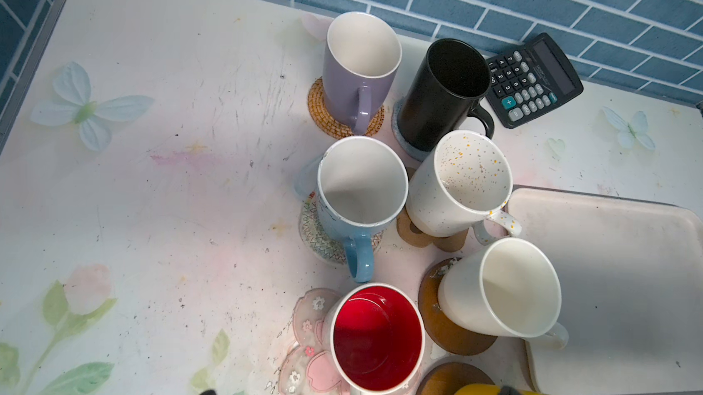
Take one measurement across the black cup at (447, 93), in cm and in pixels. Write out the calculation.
Actual span ≈ 9.6 cm
Opposite edges: (406, 97), (487, 91)
Span in the image = √((487 − 406)² + (97 − 91)²) = 81 px
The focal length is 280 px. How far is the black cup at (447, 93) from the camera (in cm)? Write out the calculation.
Depth = focal length × actual span / span in the image = 280 × 9.6 / 81 = 33.2 cm
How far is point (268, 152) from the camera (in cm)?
35.3
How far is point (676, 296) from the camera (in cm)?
44.2
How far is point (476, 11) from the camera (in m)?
0.468
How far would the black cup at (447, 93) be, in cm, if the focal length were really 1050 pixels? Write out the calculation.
Depth = focal length × actual span / span in the image = 1050 × 9.6 / 81 = 124.4 cm
